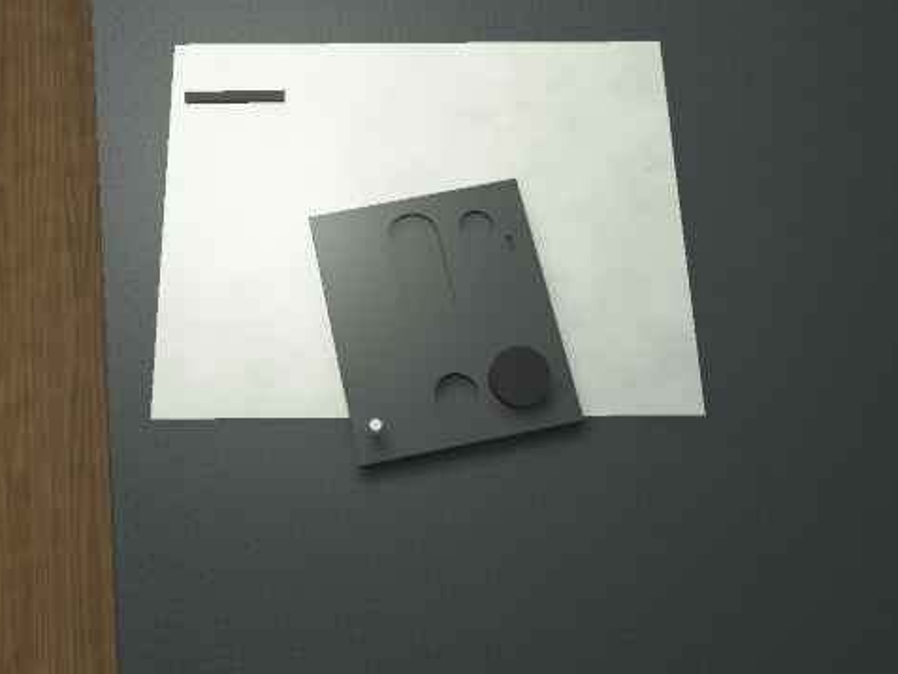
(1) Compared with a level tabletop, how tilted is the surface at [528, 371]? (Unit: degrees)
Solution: 0
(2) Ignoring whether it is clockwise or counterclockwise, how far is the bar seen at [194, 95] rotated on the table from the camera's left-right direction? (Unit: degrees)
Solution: 3
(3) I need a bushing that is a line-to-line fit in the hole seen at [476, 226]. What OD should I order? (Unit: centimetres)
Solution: 2.8
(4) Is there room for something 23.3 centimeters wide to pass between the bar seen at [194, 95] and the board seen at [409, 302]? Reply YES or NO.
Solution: NO.
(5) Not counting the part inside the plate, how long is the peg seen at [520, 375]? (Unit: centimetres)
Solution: 1.0
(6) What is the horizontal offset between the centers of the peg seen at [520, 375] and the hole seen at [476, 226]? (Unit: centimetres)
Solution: 13.2
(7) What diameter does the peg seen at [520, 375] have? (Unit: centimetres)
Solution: 4.7
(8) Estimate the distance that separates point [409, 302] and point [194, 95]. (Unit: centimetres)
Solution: 26.6
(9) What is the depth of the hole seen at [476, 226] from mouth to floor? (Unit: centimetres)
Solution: 0.5
